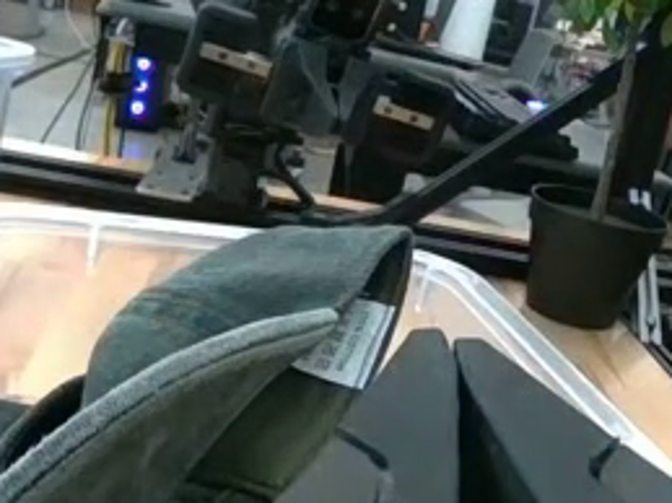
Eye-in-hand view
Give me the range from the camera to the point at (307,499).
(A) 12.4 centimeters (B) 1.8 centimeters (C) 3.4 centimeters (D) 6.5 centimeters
D
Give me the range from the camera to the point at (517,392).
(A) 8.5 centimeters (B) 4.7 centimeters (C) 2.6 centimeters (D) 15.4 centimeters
A
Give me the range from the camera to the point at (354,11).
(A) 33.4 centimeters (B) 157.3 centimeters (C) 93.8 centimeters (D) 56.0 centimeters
D
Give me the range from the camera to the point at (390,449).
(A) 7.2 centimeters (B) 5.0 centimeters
A
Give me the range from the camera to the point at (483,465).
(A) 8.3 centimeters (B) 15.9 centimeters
A
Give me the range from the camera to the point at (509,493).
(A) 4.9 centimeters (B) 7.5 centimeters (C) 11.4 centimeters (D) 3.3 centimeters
B
